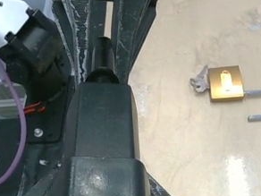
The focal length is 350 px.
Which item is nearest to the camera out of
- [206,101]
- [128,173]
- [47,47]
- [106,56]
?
[128,173]

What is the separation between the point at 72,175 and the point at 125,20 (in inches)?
3.42

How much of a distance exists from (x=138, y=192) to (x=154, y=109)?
455mm

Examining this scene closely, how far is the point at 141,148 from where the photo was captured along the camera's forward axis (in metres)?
0.51

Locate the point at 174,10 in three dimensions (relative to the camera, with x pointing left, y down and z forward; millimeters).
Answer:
(-78, -156, 658)

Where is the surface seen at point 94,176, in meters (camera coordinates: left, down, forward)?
(0.009, 0.019, 0.084)

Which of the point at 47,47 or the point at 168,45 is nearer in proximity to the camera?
the point at 47,47

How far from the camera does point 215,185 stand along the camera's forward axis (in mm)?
454

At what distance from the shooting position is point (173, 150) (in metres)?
0.49

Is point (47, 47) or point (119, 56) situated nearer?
point (119, 56)

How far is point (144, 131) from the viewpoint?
51.9cm

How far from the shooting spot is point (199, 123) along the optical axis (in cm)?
51.1

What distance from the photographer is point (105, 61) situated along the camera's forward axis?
142mm

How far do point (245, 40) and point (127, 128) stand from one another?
52.8cm

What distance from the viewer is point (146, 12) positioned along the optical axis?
0.16 m

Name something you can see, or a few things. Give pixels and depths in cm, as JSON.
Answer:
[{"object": "black padlock", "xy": [99, 129], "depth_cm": 10.1}]

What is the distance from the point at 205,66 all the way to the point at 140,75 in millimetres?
103

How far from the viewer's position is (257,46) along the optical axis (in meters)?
0.58
